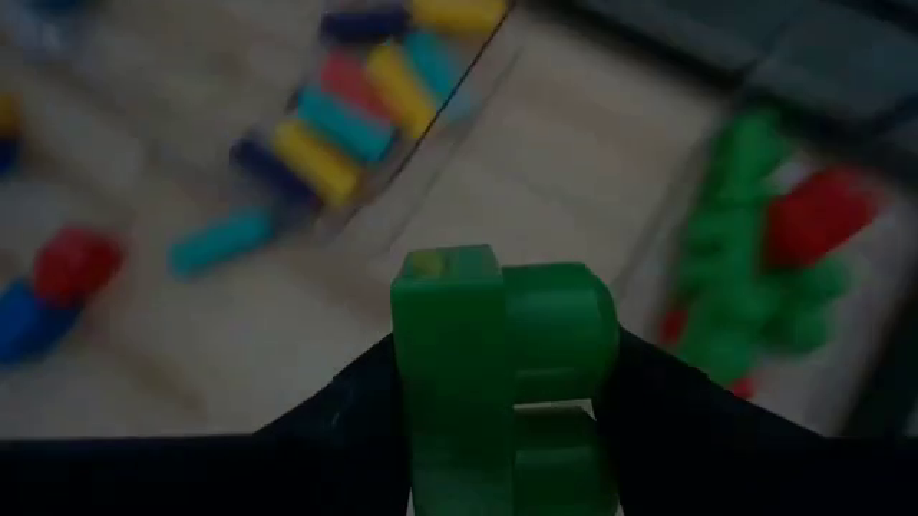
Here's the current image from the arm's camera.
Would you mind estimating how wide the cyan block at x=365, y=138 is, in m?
0.026
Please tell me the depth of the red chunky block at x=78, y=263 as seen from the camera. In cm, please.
32.4
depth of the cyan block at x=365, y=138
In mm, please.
320
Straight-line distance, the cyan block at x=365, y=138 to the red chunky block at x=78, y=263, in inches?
8.7
